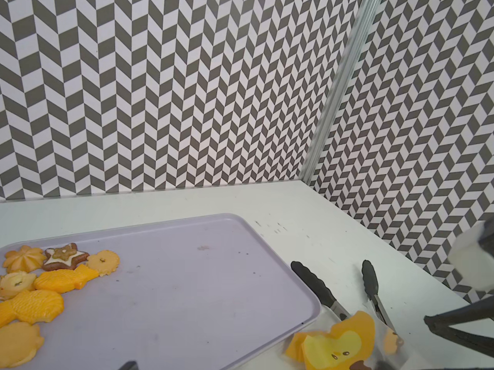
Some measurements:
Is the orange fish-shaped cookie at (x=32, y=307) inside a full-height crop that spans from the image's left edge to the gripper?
yes
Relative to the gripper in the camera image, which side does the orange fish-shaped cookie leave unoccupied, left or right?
right
